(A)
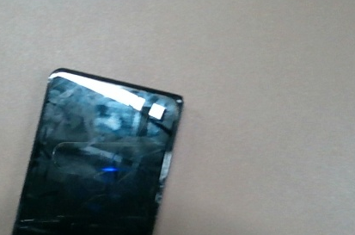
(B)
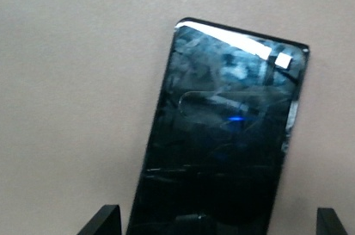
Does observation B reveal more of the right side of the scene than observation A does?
no
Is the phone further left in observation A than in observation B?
yes
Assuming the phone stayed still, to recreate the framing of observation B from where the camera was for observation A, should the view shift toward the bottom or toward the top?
toward the bottom
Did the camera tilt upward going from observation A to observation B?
no
